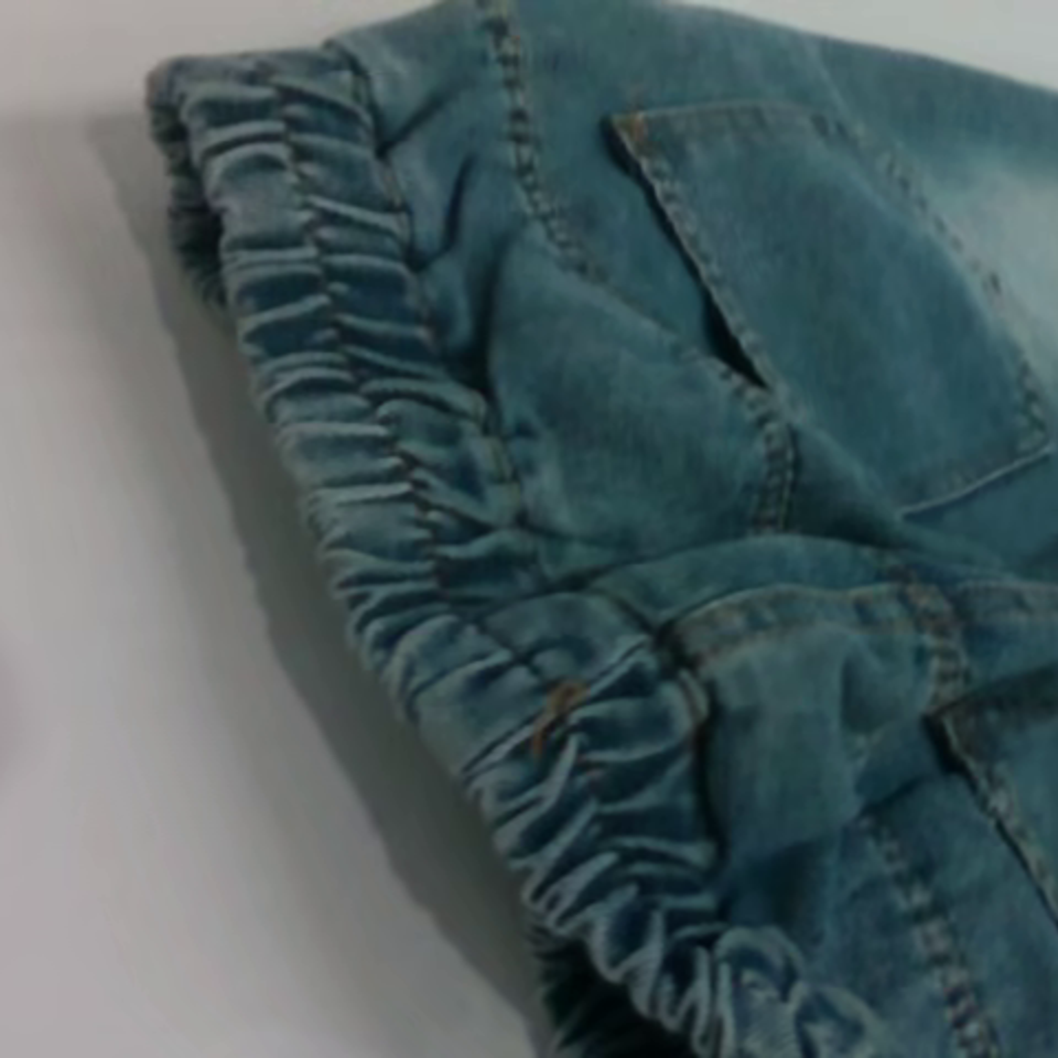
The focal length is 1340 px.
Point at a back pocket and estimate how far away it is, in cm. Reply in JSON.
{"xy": [854, 298], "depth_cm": 36.1}
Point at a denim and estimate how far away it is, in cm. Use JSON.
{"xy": [821, 446], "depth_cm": 31.1}
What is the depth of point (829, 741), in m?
0.267
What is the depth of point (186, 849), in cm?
21.5
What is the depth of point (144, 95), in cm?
27.0
